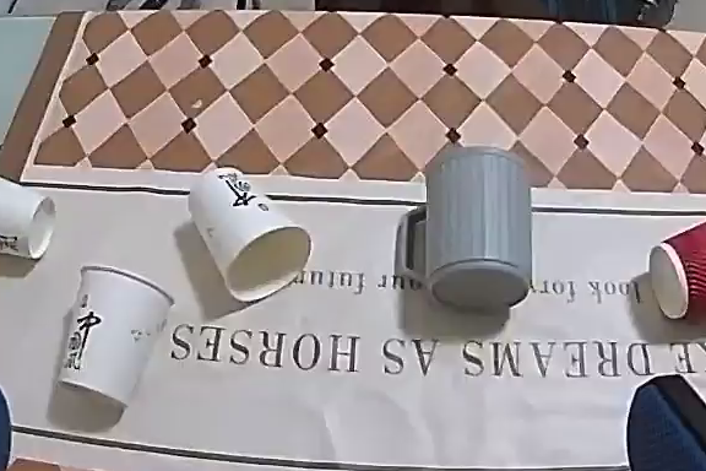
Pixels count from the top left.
Input: Seen from the camera, does reaching the white paper cup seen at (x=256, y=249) from its left put the hand between the ribbed grey plastic mug and the white paper cup?
Output: no
Input: Which image half, right or left, should the arm drop a lid in so it shares a side with the ribbed grey plastic mug?
Output: right
